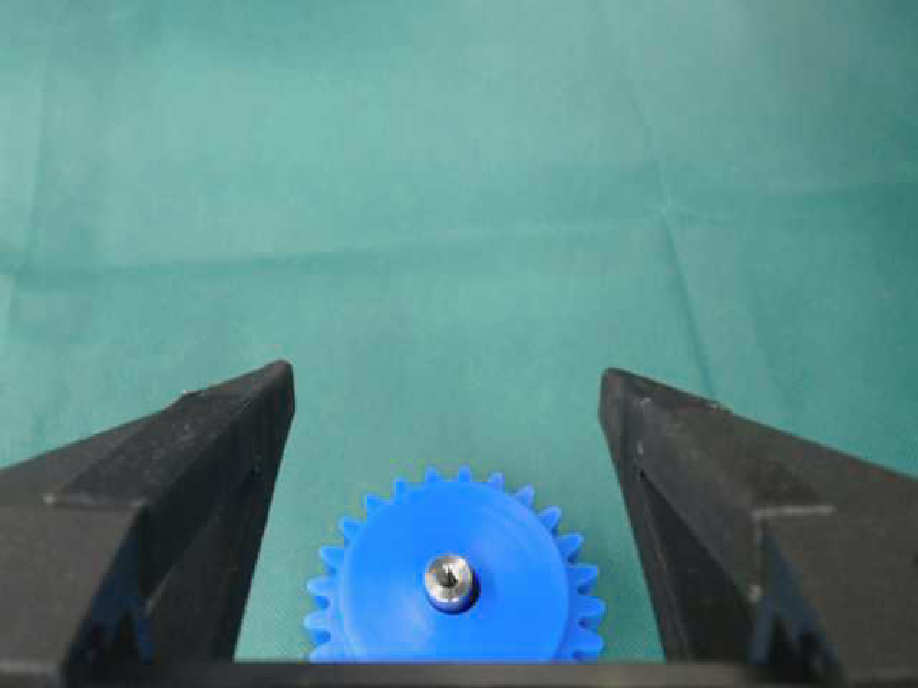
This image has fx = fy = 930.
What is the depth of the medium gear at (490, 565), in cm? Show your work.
True span ≈ 7.1 cm
Edges: (327, 565), (593, 565)
Apparent span = 593 − 327 = 266 px
Depth = focal length × true span / apparent span = 930 × 7.1 / 266 = 24.8 cm
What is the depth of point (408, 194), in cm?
35.5
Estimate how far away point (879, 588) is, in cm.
7.8
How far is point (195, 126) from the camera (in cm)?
37.3
